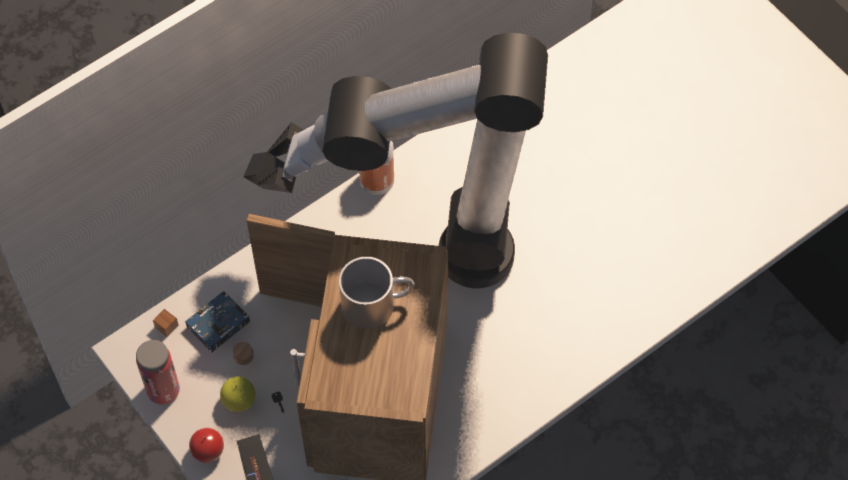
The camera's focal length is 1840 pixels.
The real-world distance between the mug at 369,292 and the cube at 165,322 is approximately 1.5 feet.
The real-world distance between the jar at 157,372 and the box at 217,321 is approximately 0.7 feet.
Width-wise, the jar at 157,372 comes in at 0.2 feet.
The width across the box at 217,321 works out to 0.3 feet.
